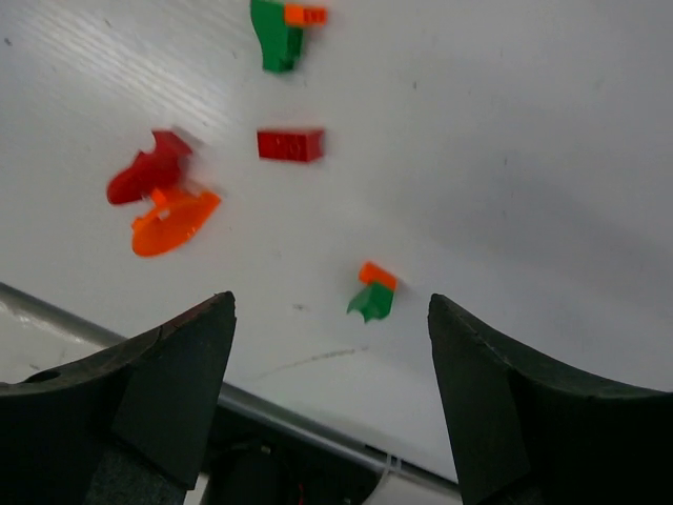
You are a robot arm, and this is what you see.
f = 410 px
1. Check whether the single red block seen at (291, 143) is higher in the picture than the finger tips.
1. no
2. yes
2
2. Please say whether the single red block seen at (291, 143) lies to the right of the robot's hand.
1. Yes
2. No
2
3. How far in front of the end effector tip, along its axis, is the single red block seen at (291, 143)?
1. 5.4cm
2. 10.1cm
2
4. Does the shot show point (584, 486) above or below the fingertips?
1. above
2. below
2
